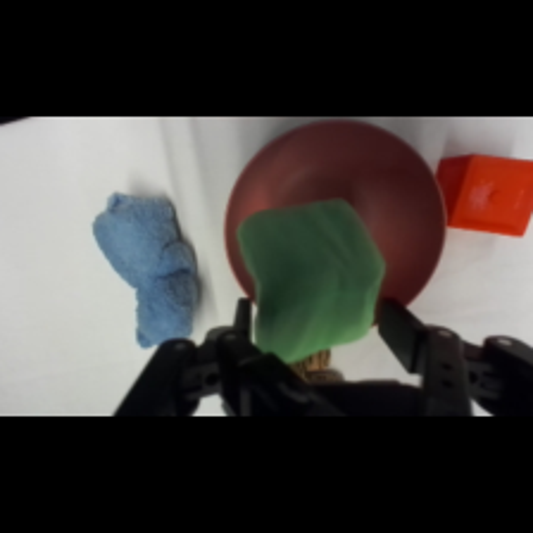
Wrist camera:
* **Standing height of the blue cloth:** 7.1 centimeters
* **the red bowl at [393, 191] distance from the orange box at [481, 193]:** 6.3 centimeters
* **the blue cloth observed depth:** 26.9 centimeters
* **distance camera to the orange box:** 21.8 centimeters
